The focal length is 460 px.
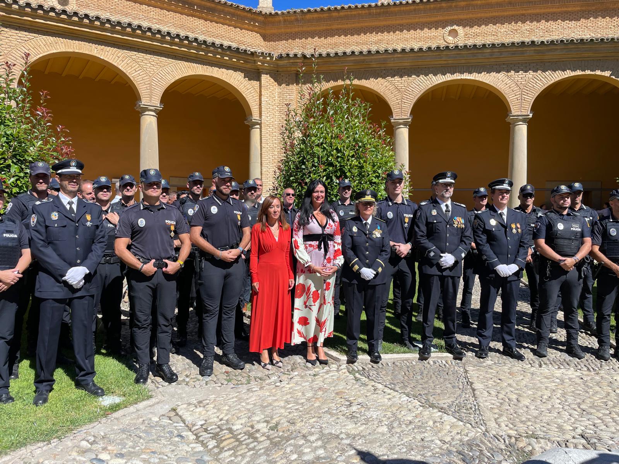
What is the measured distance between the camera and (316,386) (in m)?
4.62

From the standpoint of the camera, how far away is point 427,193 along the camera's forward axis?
1986 cm

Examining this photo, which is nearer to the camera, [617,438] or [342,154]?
[617,438]

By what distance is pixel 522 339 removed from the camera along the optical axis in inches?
251

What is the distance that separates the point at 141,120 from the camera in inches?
564

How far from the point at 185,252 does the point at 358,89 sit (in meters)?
13.4

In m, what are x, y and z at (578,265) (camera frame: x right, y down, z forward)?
(3.39, 0.42, 5.80)

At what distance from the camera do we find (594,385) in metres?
4.77

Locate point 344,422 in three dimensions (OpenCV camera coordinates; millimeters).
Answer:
(286, 1559, 3764)

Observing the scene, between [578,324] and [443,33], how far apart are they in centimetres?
1453

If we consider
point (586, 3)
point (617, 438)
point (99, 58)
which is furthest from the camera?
point (586, 3)

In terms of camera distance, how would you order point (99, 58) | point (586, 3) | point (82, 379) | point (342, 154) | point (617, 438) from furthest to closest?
point (586, 3), point (99, 58), point (342, 154), point (82, 379), point (617, 438)

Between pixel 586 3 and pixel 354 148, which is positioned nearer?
pixel 354 148

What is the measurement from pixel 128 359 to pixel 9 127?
9.58ft

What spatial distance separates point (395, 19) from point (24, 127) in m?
15.6

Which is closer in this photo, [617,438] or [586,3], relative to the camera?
[617,438]

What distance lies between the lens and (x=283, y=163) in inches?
313

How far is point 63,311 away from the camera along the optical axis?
4.31m

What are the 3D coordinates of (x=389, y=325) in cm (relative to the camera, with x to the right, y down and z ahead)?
(122, 142, 702)

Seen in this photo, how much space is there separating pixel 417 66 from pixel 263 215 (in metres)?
12.4

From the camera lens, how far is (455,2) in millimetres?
17234

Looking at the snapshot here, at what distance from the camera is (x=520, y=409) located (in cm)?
410

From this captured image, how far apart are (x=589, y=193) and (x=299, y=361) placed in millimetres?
18760
